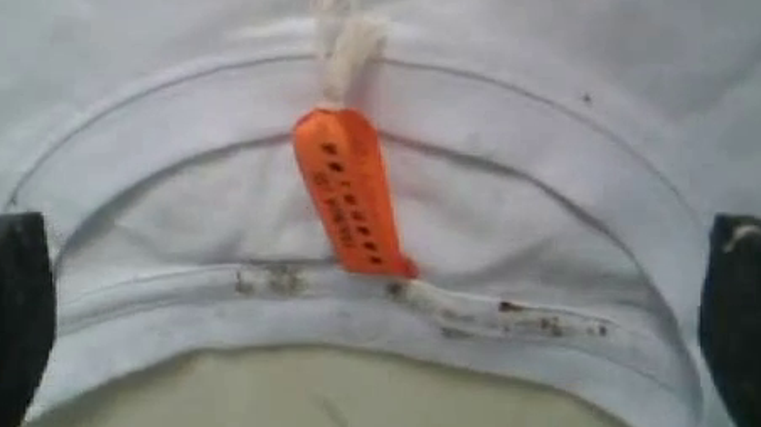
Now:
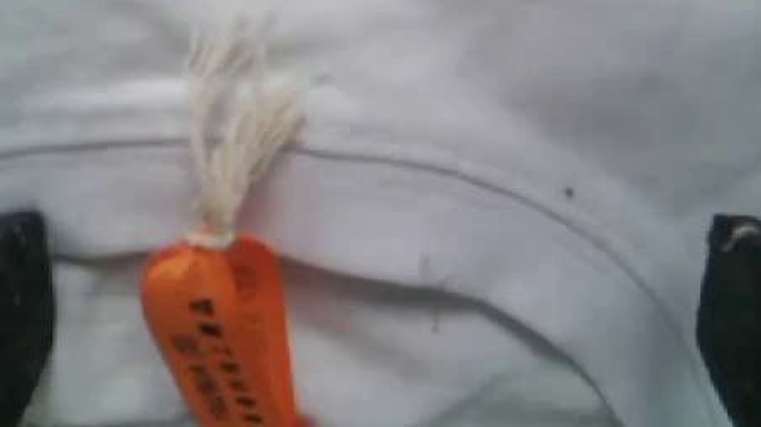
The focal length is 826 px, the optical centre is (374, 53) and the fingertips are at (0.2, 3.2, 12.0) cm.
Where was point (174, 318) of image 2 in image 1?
[313, 158]
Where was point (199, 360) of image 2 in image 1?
[331, 193]
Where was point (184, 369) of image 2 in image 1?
[322, 201]
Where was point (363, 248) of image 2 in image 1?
[435, 130]
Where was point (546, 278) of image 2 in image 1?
[575, 160]
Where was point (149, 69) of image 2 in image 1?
[289, 11]
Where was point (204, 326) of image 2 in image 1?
[332, 164]
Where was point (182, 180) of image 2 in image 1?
[314, 81]
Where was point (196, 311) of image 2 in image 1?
[325, 152]
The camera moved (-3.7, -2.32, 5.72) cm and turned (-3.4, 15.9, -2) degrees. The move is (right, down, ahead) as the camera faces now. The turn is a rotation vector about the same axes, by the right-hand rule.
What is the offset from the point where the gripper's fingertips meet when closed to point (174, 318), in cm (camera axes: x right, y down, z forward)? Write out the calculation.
Same point in image 1: (313, 158)
Lens distortion: small
With the camera's turn undone = (313, 158) rotated by (3.4, -15.9, 2) degrees = (69, 107)
Disparity in y = 107 − 318 = -211 px
Pixels from centre = 107 − 53 = 54 px
Depth = (focal length × move down − pixels from centre × move ahead) / disparity = (826 × (-2.32) − 54 × 5.72) / (-211) = (-1916.32 − 308.88) / (-211) = -2225.2 / (-211) = 10.5 cm
Right of the camera = (x − centre x) × depth / focal length = (174 − 374) × 10.5 / 826 = -2.5 cm
Down from the camera = (y − centre y) × depth / focal length = (318 − 53) × 10.5 / 826 = 3.4 cm
From the fingertips = (right, down, depth) − fingertips = (-2.5, 3.4, 10.5) − (0.2, 3.2, 12.0) = (-2.7, 0.2, -1.5) cm
Between the fingers? maybe
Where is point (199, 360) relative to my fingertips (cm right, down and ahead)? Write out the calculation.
Same point in image 1: (331, 193)
Lens distortion: small
With the camera's turn undone = (331, 193) rotated by (3.4, -15.9, 2) degrees = (89, 143)
Disparity in y = 143 − 360 = -217 px
Pixels from centre = 143 − 53 = 90 px
Depth = (focal length × move down − pixels from centre × move ahead) / disparity = (826 × (-2.32) − 90 × 5.72) / (-217) = (-1916.32 − 514.8) / (-217) = -2431.12 / (-217) = 11.2 cm
Right of the camera = (x − centre x) × depth / focal length = (199 − 374) × 11.2 / 826 = -2.4 cm
Down from the camera = (y − centre y) × depth / focal length = (360 − 53) × 11.2 / 826 = 4.2 cm
From the fingertips = (right, down, depth) − fingertips = (-2.4, 4.2, 11.2) − (0.2, 3.2, 12.0) = (-2.6, 1.0, -0.8) cm
Between the fingers? maybe
